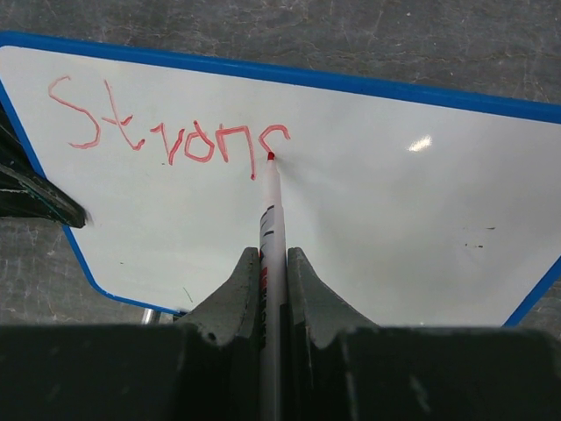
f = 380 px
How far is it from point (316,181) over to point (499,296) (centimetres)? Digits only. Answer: 12.5
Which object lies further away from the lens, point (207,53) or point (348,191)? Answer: point (207,53)
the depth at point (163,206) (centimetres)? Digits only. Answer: 22.3
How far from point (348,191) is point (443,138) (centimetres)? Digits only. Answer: 5.0
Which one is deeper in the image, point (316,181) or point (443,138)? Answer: point (316,181)
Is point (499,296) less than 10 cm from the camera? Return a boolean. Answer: false
